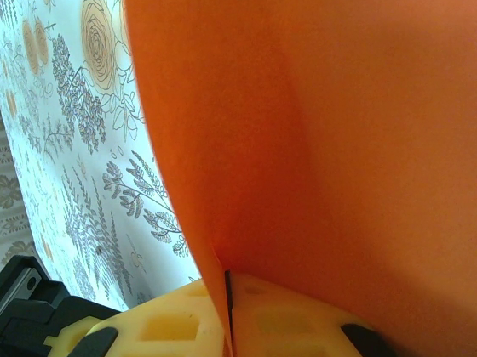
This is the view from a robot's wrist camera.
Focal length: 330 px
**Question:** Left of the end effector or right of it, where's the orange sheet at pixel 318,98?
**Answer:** Confirmed: right.

